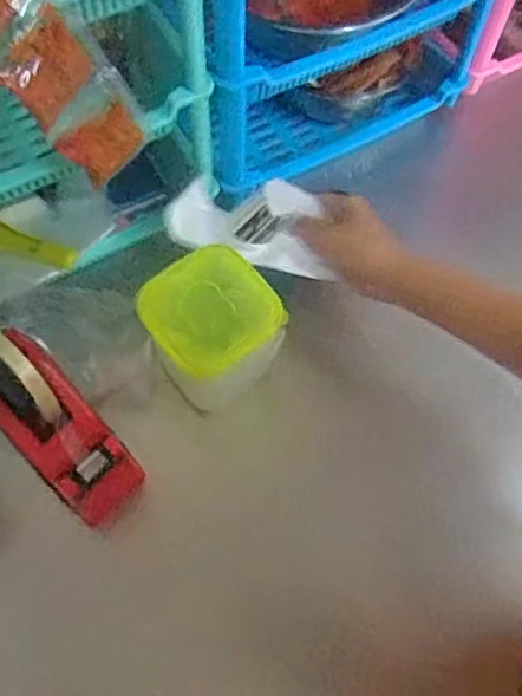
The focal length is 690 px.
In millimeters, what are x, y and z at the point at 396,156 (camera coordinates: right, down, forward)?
(155, -222, 765)

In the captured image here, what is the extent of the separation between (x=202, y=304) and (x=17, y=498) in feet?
0.79

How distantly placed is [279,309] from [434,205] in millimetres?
442

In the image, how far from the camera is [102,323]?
0.60 m

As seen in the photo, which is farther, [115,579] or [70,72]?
[115,579]

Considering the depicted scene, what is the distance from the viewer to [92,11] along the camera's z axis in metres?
0.42

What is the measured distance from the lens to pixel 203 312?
0.53 meters

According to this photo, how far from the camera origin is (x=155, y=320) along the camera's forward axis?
1.715 ft

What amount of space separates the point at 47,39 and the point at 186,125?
162mm

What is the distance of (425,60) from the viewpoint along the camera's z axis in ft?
2.25

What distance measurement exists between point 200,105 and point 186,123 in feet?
0.07

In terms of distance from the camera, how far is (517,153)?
91.6cm

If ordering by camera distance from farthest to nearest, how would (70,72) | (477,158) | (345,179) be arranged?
(477,158)
(345,179)
(70,72)

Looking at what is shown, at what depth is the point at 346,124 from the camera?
688 millimetres

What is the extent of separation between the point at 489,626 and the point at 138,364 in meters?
0.38

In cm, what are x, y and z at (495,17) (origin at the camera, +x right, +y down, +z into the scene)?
(24.0, -33.9, 66.1)

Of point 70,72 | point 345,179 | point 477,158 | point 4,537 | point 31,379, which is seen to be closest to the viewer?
point 70,72

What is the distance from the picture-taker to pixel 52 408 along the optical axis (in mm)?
537

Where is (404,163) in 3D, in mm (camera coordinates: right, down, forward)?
(169, -218, 783)

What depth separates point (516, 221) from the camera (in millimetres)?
1009

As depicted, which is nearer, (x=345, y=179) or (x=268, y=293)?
(x=268, y=293)

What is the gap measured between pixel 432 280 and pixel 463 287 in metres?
0.02

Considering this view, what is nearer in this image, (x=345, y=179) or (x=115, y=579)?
(x=115, y=579)
